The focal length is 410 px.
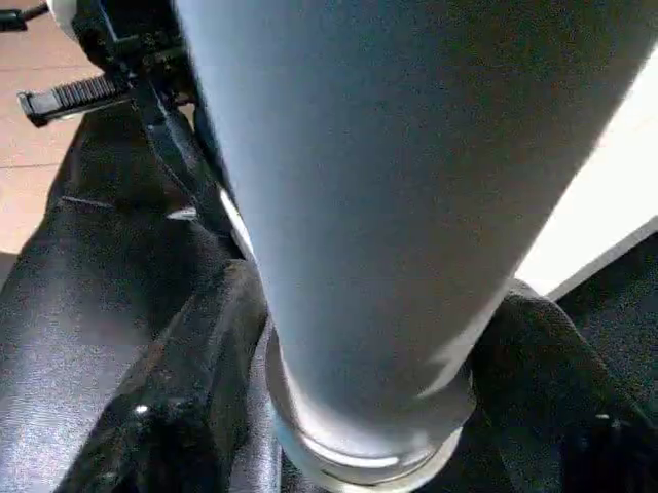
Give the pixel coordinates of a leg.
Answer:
(412,185)

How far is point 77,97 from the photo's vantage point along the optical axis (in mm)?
183

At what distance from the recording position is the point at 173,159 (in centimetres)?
18.4

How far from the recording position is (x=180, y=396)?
60 millimetres

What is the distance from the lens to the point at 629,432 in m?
0.056

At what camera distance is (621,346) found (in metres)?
0.154

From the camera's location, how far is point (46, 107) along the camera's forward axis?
178 mm

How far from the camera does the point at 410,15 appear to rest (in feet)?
0.099

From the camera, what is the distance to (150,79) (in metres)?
0.181
